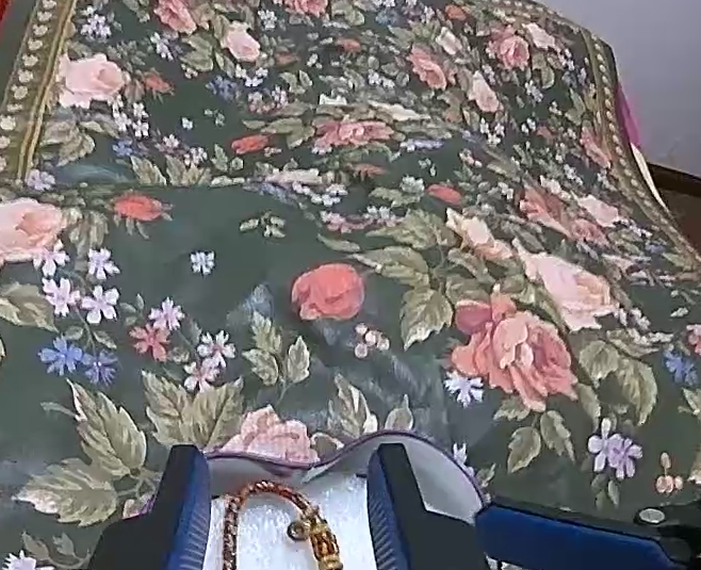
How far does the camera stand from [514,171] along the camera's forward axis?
18.23 inches

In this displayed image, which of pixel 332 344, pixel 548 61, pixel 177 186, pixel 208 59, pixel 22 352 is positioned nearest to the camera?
pixel 22 352

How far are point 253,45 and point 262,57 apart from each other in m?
0.017

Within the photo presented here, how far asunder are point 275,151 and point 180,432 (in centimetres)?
29.5

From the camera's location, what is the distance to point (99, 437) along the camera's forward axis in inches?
7.41

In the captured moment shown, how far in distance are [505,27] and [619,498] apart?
0.649m

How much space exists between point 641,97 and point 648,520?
1.939m

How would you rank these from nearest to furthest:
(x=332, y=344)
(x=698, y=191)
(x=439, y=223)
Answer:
(x=332, y=344), (x=439, y=223), (x=698, y=191)

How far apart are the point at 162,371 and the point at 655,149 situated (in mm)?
2089

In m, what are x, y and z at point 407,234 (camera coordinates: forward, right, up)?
(0.279, 0.024, 0.021)

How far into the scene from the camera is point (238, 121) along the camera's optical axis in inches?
19.60

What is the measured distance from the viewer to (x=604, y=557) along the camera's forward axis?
0.144m

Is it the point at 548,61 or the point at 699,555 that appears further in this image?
the point at 548,61

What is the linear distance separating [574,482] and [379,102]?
39.1cm

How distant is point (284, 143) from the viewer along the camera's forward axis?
18.43 inches

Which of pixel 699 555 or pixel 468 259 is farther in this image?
pixel 468 259

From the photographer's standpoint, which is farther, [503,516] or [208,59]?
[208,59]

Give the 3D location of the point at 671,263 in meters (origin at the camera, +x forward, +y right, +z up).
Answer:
(0.581, 0.312, 0.022)

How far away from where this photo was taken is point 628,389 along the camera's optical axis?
0.256 meters

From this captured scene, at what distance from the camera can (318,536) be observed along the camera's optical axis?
16.5cm

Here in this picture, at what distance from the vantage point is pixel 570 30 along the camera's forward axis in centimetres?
80.8

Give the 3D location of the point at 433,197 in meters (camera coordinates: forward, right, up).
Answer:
(0.320, 0.041, 0.043)

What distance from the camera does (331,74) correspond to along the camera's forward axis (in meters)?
0.556
